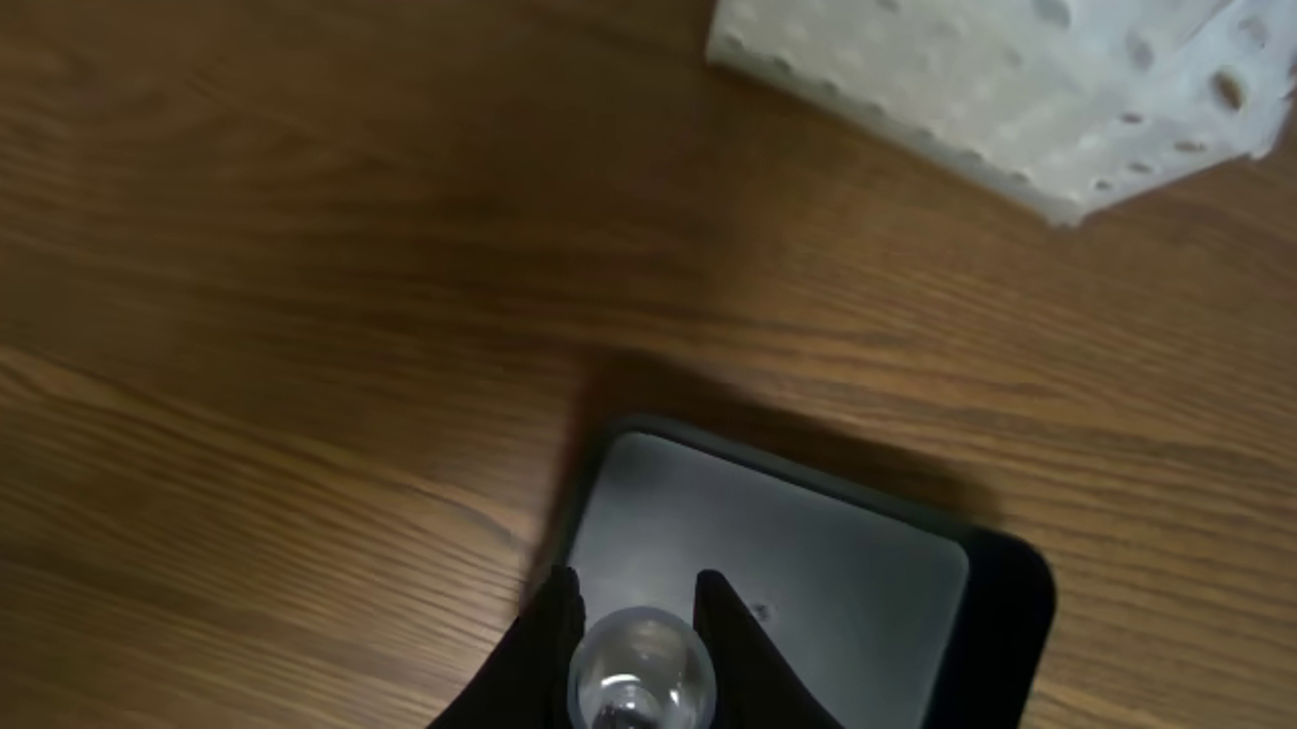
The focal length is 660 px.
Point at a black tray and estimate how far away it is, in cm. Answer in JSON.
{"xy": [898, 598], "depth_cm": 27.4}
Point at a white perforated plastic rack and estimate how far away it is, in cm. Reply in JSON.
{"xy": [1075, 100], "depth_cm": 21.8}
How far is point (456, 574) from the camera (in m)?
0.269
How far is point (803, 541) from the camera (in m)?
0.275
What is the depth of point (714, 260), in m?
0.284
